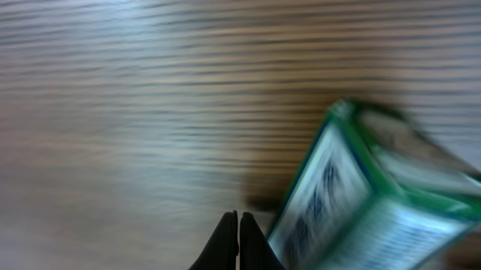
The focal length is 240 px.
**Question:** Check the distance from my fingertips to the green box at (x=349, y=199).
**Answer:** 1.8 inches

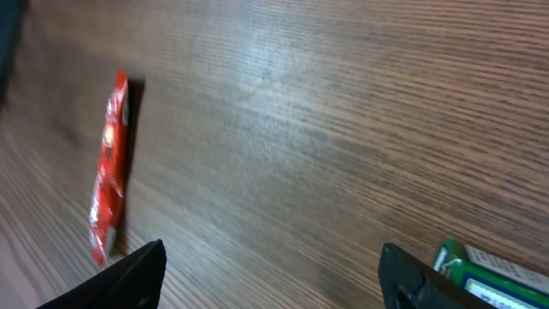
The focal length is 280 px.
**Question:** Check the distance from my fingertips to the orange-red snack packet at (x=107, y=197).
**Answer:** 6.9 inches

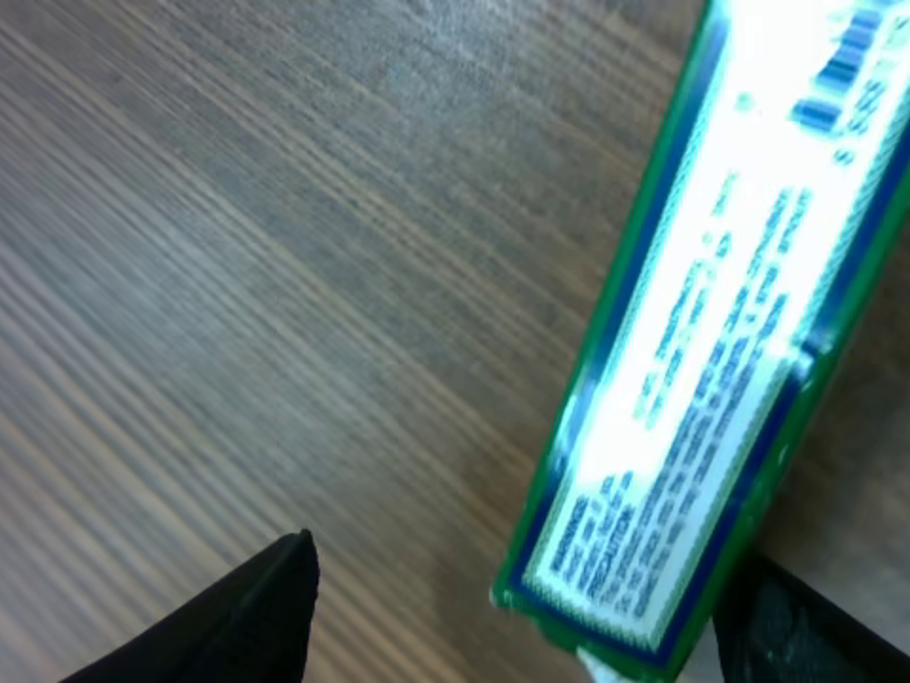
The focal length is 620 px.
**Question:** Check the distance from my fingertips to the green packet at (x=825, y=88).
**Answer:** 3.0 inches

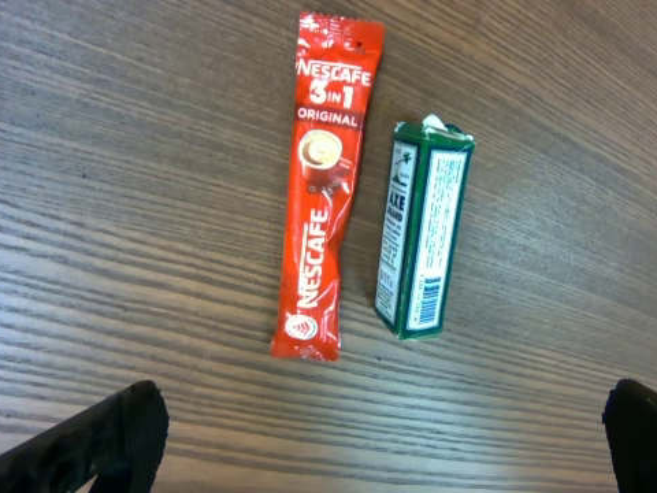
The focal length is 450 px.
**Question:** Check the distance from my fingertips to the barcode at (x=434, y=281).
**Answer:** 4.5 inches

